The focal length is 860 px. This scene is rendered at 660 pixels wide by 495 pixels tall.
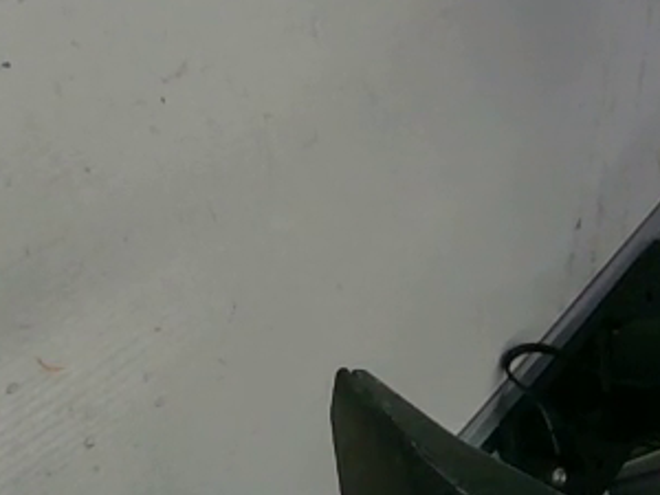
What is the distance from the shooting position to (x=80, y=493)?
29.8 centimetres

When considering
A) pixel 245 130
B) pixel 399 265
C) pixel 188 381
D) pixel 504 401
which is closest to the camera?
pixel 188 381

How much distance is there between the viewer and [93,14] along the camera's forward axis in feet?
1.063

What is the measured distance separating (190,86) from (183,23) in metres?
0.027

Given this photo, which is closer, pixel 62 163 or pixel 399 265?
pixel 62 163

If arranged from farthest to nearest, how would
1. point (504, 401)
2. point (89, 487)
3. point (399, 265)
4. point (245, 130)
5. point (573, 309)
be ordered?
point (573, 309), point (504, 401), point (399, 265), point (245, 130), point (89, 487)

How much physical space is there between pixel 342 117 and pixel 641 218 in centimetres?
24.2

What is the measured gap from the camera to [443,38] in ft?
1.501

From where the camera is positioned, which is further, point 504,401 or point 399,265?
point 504,401

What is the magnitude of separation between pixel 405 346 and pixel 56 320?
17.6cm

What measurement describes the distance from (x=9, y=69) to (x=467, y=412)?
0.271 m

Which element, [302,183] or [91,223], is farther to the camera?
[302,183]

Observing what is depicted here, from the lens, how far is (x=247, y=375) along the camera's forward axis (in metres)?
0.352

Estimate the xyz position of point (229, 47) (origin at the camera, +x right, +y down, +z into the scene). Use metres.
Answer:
(-0.043, -0.086, 0.366)

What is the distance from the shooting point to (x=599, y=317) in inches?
19.66

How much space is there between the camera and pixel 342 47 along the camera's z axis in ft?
1.344

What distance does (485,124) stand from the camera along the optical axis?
0.471 meters

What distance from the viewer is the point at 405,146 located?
42.9 cm

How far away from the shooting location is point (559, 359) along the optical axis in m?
0.477

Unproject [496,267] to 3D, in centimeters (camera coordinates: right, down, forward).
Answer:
(8.4, 1.0, 46.3)

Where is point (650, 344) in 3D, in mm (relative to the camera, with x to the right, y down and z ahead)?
(157, 48, 455)

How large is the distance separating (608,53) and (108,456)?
1.320 feet

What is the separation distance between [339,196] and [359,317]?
56 mm
